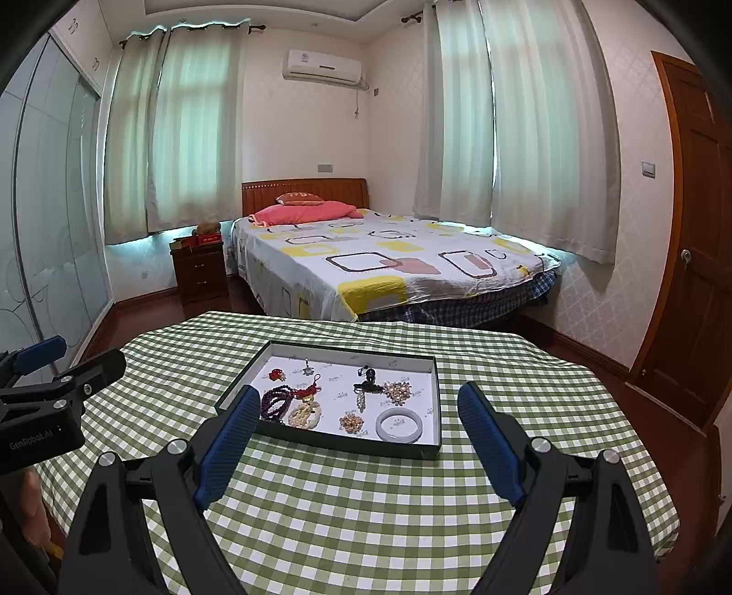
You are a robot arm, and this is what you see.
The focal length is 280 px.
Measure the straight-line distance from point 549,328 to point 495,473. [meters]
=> About 1.9 metres.
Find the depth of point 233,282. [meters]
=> Roughly 2.5 metres.
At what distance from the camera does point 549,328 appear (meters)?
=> Maybe 1.5 metres.
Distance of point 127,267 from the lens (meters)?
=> 1.9 metres.
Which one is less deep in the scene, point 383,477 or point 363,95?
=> Point 383,477 is closer to the camera.
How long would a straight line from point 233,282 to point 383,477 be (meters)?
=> Roughly 2.5 metres in a straight line.
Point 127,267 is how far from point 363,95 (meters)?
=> 3.1 metres or so.
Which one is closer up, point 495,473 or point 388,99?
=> That's point 495,473.
